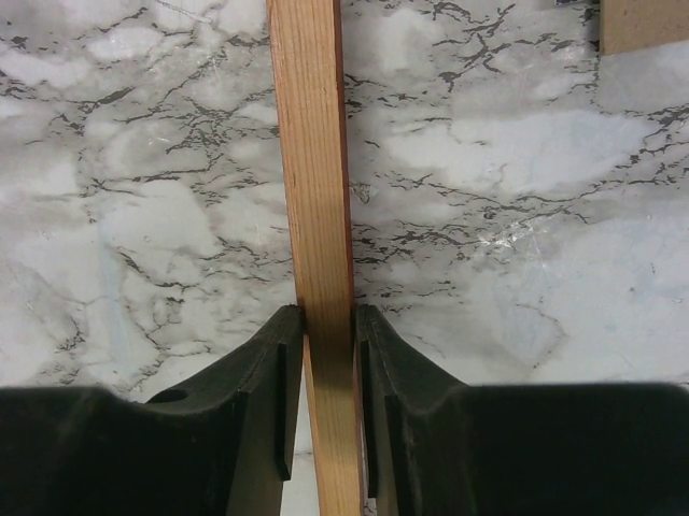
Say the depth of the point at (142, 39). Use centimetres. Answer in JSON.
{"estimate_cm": 12.8}
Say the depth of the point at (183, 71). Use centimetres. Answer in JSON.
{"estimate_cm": 13.0}
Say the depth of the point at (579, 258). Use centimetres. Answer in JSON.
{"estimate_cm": 14.0}
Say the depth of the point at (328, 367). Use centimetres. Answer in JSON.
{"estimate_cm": 14.1}
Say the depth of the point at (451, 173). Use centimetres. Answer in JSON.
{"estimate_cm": 13.4}
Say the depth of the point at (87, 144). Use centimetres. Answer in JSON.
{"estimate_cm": 14.2}
